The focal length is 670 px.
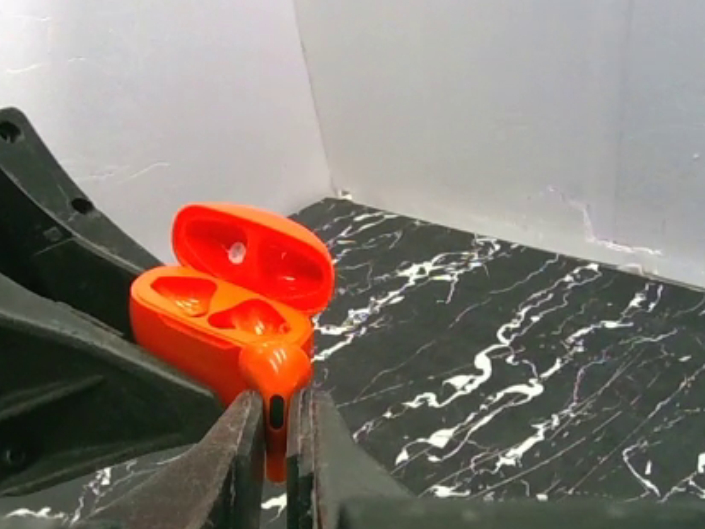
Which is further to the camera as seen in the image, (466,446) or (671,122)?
(671,122)

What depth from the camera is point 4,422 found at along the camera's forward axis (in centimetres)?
18.0

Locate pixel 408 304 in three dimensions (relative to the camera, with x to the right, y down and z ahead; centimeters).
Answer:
(4.9, 3.6, 60.0)

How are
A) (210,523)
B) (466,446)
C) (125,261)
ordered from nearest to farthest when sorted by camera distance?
(210,523) → (125,261) → (466,446)

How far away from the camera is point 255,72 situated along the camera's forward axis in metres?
0.807

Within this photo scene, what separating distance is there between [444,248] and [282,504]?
1.155 feet

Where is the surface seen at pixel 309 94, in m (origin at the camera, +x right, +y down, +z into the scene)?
(-0.055, -0.212, 0.866)

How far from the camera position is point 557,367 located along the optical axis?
0.484 metres

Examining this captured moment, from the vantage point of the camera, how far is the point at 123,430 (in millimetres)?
173

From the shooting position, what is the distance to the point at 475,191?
73.0cm

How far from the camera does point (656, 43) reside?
539 mm

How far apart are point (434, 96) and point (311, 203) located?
249 millimetres

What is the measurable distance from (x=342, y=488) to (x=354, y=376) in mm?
435

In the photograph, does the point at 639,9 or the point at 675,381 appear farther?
the point at 639,9

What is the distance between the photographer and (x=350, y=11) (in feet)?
2.497

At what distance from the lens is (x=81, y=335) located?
0.165 metres

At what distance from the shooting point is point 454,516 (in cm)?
3.3

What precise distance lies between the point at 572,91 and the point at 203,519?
1.963 feet

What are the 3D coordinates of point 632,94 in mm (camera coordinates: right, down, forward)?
(226, -136, 569)

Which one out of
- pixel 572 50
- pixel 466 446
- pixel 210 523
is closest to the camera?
pixel 210 523

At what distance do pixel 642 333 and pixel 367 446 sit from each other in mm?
224

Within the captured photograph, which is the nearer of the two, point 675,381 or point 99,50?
point 675,381
